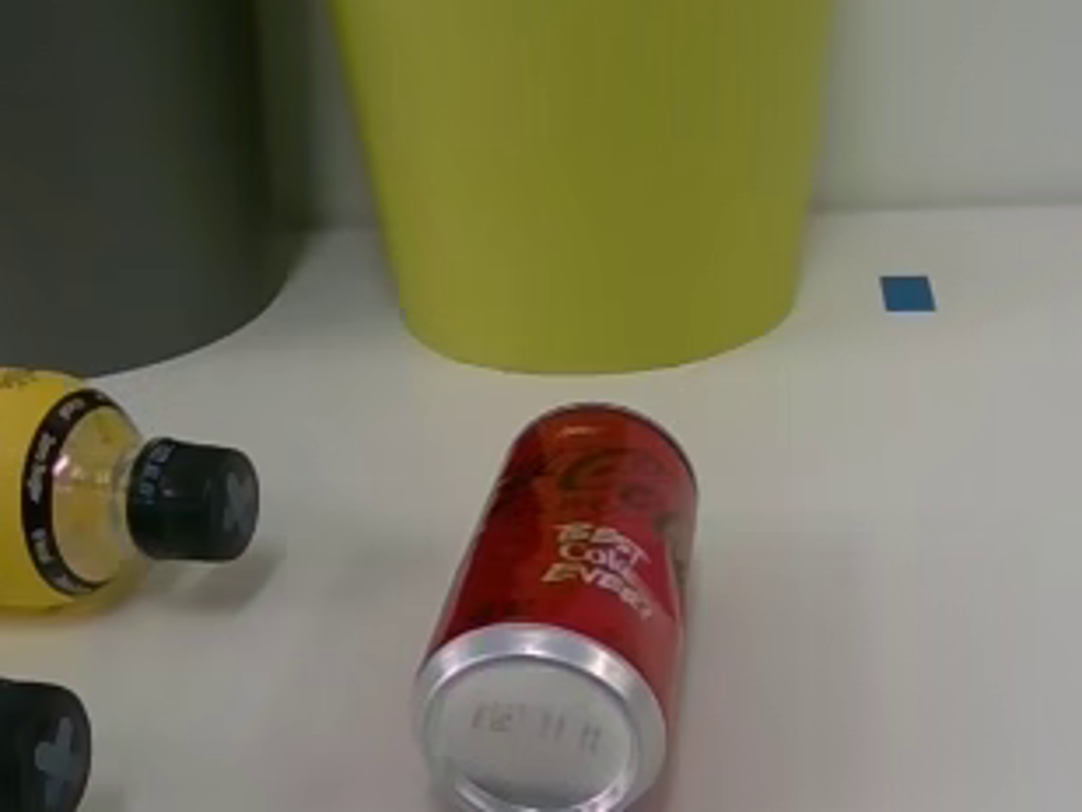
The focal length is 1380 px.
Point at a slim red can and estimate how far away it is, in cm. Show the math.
Pixel: (558, 610)
Edge pixels: (447, 606), (684, 634)
Apparent span = √((684 - 447)² + (634 - 606)²) = 239 px
Physical span ≈ 5.0 cm
Distance from the camera = focal length · physical span / apparent span = 1380 · 5.0 / 239 = 28.9 cm
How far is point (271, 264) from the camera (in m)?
0.572
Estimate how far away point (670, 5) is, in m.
0.418
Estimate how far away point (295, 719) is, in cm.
33.1
